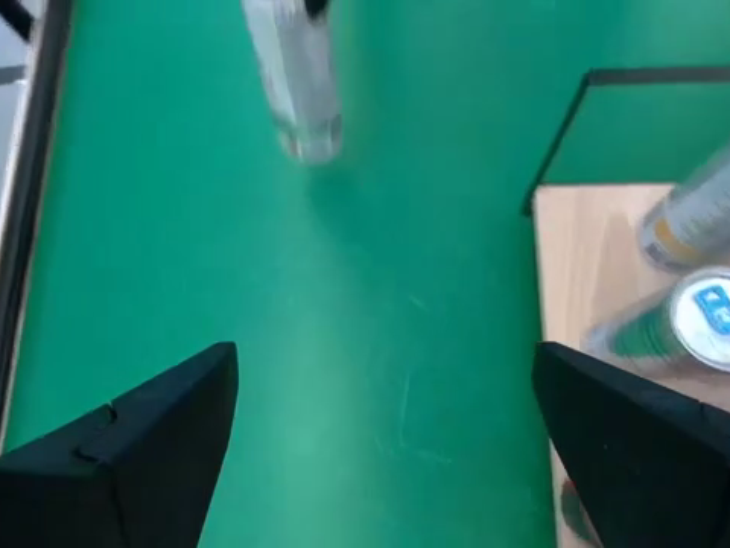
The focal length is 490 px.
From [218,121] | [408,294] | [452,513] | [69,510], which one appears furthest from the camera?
[218,121]

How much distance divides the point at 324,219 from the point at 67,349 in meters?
0.273

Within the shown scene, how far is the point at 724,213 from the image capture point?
300 mm

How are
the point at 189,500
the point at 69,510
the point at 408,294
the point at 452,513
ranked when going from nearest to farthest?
the point at 69,510
the point at 189,500
the point at 452,513
the point at 408,294

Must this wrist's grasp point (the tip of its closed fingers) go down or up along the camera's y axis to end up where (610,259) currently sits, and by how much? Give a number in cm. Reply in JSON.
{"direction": "up", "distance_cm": 3.1}

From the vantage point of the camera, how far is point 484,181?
1.545 feet

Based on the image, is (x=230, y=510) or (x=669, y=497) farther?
(x=230, y=510)

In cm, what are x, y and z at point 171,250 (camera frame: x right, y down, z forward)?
(-19.1, -2.3, 47.4)

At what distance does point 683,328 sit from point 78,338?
0.477 meters

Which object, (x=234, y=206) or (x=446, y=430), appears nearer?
(x=446, y=430)

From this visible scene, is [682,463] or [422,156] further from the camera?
[422,156]

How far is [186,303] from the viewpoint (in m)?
0.455

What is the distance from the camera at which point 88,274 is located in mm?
474

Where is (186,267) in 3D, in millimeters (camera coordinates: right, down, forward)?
(-173, -7, 467)

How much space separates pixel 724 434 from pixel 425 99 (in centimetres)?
47.9

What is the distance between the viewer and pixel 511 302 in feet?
1.420

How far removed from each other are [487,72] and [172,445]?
0.515m

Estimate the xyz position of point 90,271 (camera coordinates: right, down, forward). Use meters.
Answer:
(-0.273, -0.002, 0.474)

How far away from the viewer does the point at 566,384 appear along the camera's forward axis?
94mm

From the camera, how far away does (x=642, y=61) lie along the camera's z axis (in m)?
0.498

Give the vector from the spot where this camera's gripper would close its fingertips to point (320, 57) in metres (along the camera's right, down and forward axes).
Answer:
(-0.037, -0.174, 0.239)

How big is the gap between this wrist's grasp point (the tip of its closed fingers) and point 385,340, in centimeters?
32.3

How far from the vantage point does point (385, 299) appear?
0.442 meters

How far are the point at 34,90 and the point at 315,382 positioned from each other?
0.456m

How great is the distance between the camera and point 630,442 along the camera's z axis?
7.7 cm

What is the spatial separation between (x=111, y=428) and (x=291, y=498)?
0.366 m

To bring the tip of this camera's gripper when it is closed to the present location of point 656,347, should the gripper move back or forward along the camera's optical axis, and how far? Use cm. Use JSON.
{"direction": "forward", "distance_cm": 15.9}
